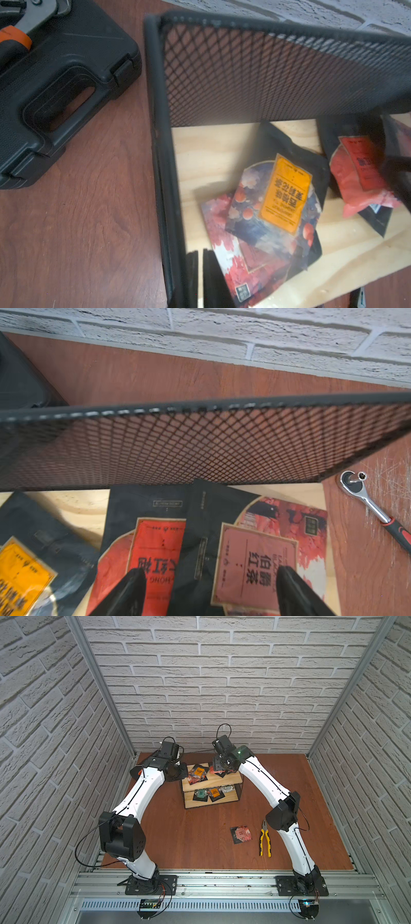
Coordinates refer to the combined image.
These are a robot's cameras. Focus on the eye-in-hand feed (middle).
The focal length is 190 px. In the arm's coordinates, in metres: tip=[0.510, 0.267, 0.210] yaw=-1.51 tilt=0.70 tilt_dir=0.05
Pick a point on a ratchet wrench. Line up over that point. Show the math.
Ratchet wrench: pixel (382, 514)
Where the gripper would land: (214, 571)
Offset right in the picture ≈ 0.244 m
Offset up in the picture ≈ 0.035 m
Picture right, in the arm's axes = (cos(yaw), sin(yaw)) = (cos(-1.51), sin(-1.51)) = (0.061, -0.998)
Picture up, in the arm's axes = (-sin(yaw), cos(yaw)) = (0.998, 0.061)
Move = offset right × picture right + offset up × picture up = 0.244 × (0.061, -0.998) + 0.035 × (0.998, 0.061) = (0.050, -0.241) m
New position = tip + move = (0.510, 0.267) + (0.050, -0.241) = (0.560, 0.026) m
Length of the move = √(0.050² + (-0.241)²) = 0.246 m
Lined up before the move (within 0.02 m)? 0.246 ≥ 0.02, so no
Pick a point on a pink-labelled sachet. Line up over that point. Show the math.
Pink-labelled sachet: pixel (256, 559)
Where the gripper would land: (214, 571)
Offset right in the picture ≈ 0.025 m
Offset up in the picture ≈ 0.005 m
Picture right, in the arm's axes = (cos(yaw), sin(yaw)) = (cos(-1.51), sin(-1.51)) = (0.061, -0.998)
Picture up, in the arm's axes = (-sin(yaw), cos(yaw)) = (0.998, 0.061)
Move = offset right × picture right + offset up × picture up = 0.025 × (0.061, -0.998) + 0.005 × (0.998, 0.061) = (0.007, -0.025) m
New position = tip + move = (0.510, 0.267) + (0.007, -0.025) = (0.517, 0.242) m
Length of the move = √(0.007² + (-0.025)²) = 0.026 m
Lined up before the move (within 0.02 m)? 0.026 ≥ 0.02, so no
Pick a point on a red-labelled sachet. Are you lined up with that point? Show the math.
Red-labelled sachet: pixel (154, 545)
Where the gripper would land: (214, 571)
Offset right in the picture ≈ -0.037 m
Offset up in the picture ≈ 0.012 m
Picture right, in the arm's axes = (cos(yaw), sin(yaw)) = (cos(-1.51), sin(-1.51)) = (0.061, -0.998)
Picture up, in the arm's axes = (-sin(yaw), cos(yaw)) = (0.998, 0.061)
Move = offset right × picture right + offset up × picture up = -0.037 × (0.061, -0.998) + 0.012 × (0.998, 0.061) = (0.010, 0.038) m
New position = tip + move = (0.510, 0.267) + (0.010, 0.038) = (0.520, 0.305) m
Length of the move = √(0.010² + 0.038²) = 0.039 m
Lined up (within 0.02 m)? 0.039 ≥ 0.02, so no
